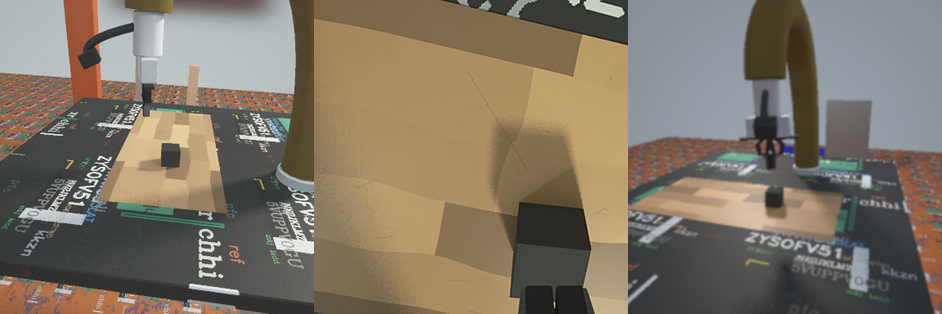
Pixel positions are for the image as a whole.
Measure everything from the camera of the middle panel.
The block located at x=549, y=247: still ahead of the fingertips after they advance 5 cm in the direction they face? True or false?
true
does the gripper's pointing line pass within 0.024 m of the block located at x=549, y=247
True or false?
false
